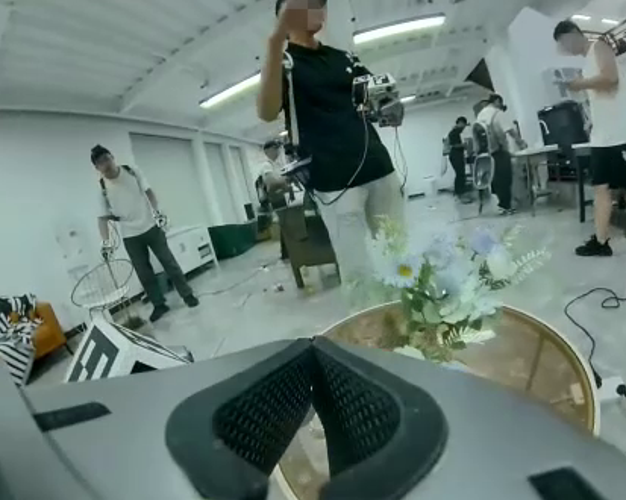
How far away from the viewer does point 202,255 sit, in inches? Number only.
134.2

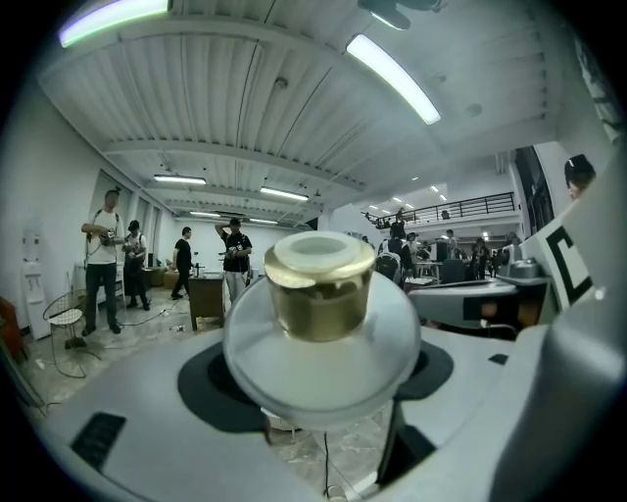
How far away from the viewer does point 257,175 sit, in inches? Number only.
118.7

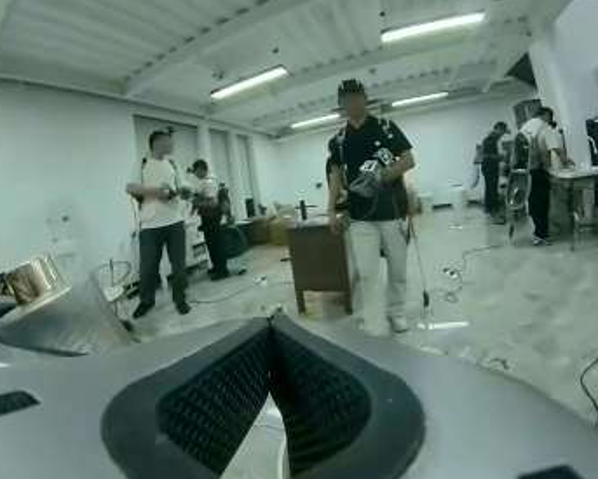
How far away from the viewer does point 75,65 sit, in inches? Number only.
76.9

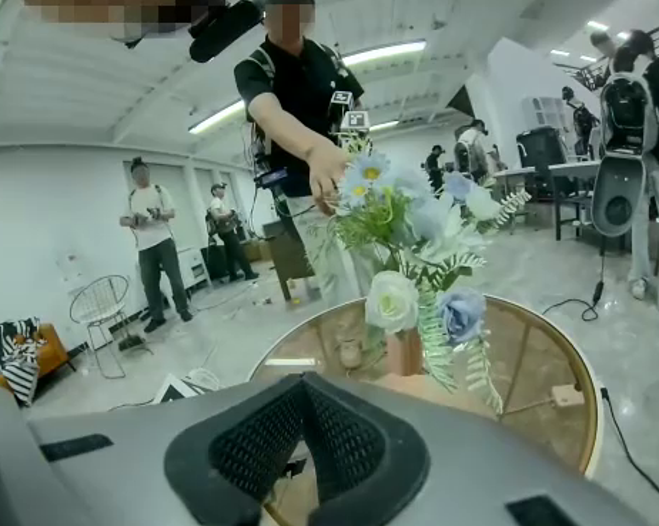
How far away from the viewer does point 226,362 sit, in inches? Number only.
45.1

